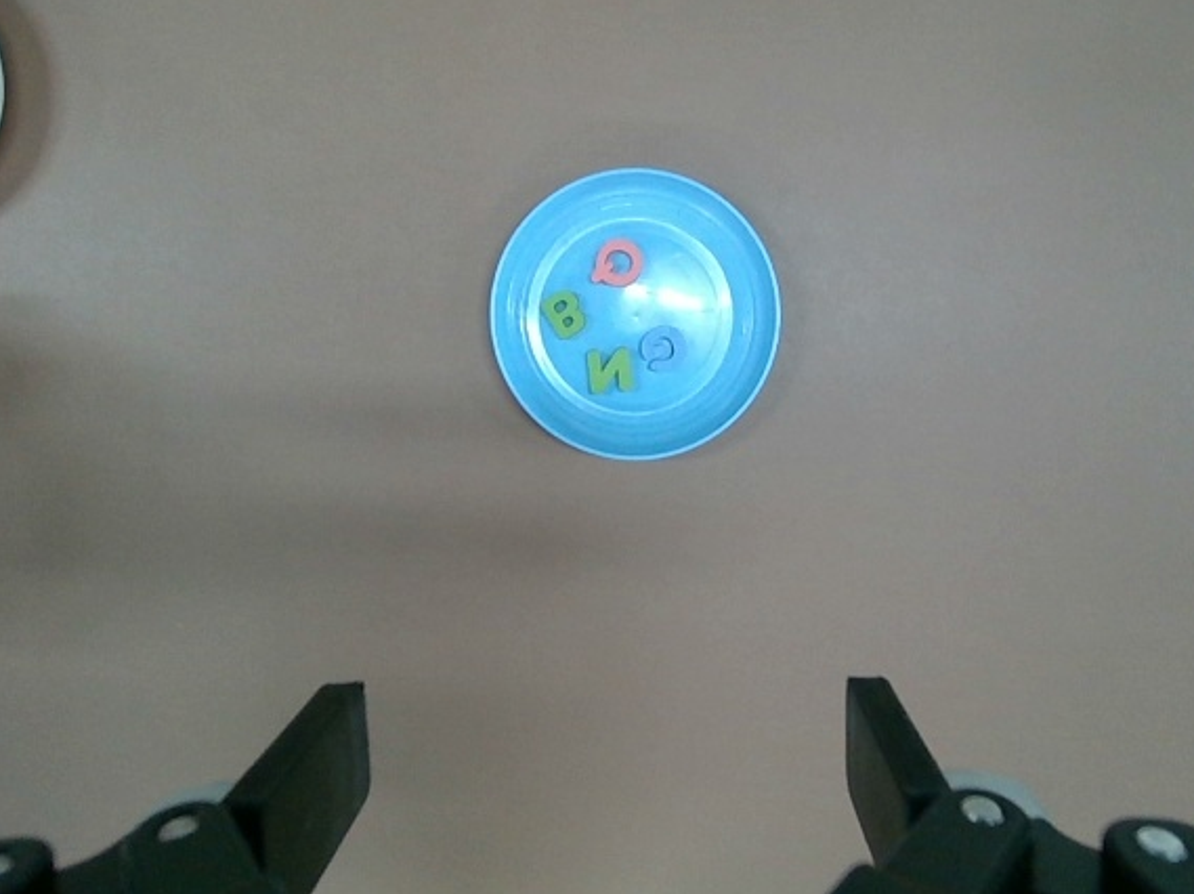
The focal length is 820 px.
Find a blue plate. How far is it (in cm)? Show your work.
Pixel: (634, 290)
Edge pixels: (635, 168), (635, 458)
Size in the image = 458 - 168 = 290 px
Actual size ≈ 19.8 cm
Distance = focal length · actual size / size in the image = 820 · 19.8 / 290 = 56.0 cm
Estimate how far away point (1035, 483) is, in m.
0.588
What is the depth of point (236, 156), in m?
0.568
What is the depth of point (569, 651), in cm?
59.5
